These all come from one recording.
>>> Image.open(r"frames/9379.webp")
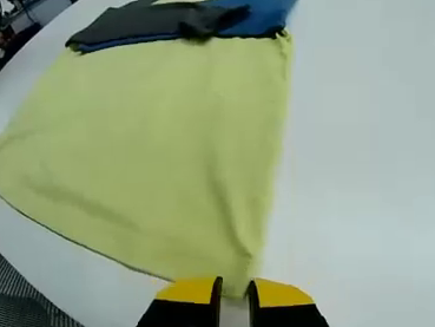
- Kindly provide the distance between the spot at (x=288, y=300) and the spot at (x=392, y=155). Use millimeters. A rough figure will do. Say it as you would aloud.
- One hundred twenty-three millimetres.
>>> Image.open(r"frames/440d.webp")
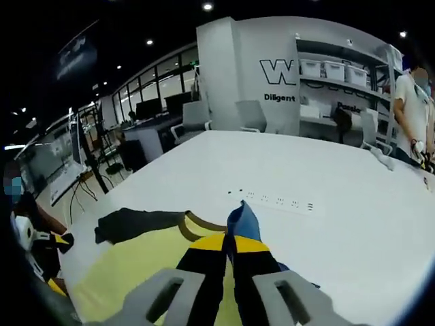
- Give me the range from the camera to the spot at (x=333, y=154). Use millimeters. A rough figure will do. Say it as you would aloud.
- Five hundred twenty-seven millimetres.
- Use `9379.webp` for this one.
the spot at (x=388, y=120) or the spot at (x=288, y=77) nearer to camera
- The spot at (x=388, y=120).
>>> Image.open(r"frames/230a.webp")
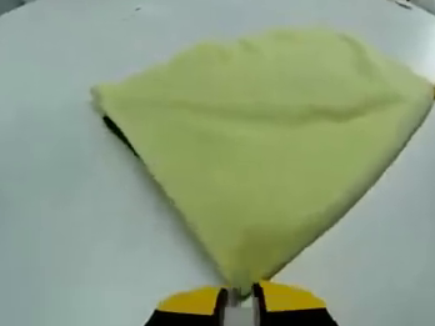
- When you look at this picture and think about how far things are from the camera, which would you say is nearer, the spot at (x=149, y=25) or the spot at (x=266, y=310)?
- The spot at (x=266, y=310).
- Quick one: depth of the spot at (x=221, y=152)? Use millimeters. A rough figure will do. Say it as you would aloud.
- One hundred eighty-two millimetres.
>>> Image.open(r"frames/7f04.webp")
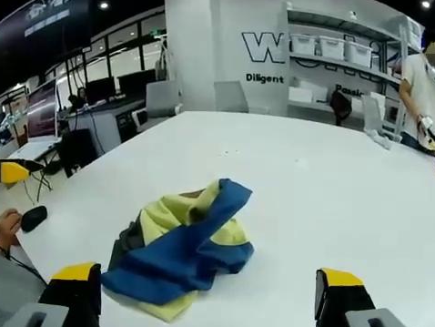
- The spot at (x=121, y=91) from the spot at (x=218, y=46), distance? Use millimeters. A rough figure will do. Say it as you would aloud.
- Two thousand two hundred nine millimetres.
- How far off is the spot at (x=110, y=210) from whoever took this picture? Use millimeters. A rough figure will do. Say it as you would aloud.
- Three hundred eighty-six millimetres.
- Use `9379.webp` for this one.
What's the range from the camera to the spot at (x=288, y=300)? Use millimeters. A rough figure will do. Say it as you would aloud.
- Eighty-three millimetres.
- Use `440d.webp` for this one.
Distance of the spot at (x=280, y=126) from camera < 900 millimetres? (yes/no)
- No.
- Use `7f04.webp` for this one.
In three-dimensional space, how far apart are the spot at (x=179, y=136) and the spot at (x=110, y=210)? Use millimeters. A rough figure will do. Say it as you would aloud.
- Four hundred seventy-nine millimetres.
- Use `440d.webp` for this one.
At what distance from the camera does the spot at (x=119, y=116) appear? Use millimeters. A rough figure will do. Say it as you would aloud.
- Four thousand eight hundred eighty-six millimetres.
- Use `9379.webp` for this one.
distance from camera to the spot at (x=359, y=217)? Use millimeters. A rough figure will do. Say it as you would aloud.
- One hundred twenty-four millimetres.
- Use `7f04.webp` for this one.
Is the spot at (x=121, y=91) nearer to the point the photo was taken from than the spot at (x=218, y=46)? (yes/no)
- No.
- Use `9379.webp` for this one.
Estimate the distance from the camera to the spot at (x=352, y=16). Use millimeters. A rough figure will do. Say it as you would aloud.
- Two hundred fifty-one millimetres.
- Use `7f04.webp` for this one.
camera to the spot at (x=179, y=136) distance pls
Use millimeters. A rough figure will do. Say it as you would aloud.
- Eight hundred three millimetres.
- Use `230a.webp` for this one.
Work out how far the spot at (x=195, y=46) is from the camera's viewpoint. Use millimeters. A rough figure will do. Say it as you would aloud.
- Two hundred eighty-three millimetres.
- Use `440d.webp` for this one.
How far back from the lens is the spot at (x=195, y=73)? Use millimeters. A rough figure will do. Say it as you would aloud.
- Two thousand one hundred forty-two millimetres.
